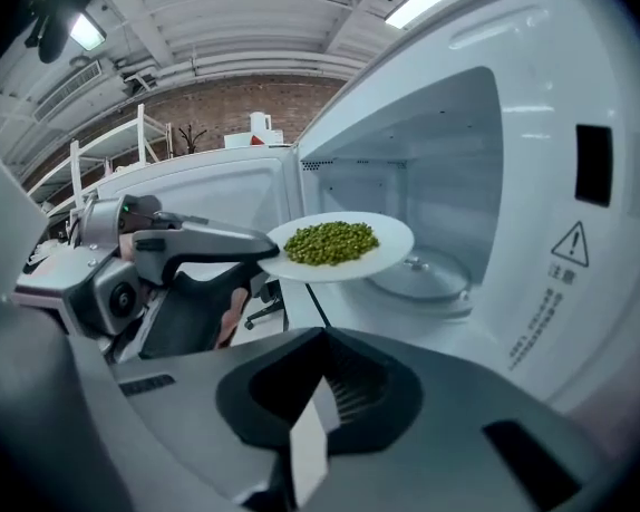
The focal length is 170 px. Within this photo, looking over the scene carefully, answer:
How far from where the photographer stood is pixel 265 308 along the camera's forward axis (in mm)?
1139

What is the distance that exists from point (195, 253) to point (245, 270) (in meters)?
0.043

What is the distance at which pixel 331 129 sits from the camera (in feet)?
0.428

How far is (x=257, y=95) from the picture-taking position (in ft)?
4.584

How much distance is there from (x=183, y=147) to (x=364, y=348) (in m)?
2.397

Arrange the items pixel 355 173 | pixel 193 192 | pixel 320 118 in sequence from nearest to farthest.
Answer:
pixel 320 118
pixel 193 192
pixel 355 173

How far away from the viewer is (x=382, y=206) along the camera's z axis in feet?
1.177

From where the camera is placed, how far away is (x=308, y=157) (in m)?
0.230

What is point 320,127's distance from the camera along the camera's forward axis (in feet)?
0.481

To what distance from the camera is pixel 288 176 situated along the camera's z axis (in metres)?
0.262

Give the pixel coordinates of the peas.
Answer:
(329, 242)

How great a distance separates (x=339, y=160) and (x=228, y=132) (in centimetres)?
203.2

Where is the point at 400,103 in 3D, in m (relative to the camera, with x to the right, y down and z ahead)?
(0.044, -0.083, 0.065)

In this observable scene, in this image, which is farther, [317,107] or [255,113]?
[317,107]

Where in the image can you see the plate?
[389, 244]

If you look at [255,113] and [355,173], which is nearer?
[355,173]

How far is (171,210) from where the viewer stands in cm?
20.7

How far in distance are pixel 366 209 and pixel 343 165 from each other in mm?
108

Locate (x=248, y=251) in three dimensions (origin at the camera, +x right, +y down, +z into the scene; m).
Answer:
(-0.053, -0.003, 0.119)

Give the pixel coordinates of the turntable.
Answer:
[435,282]
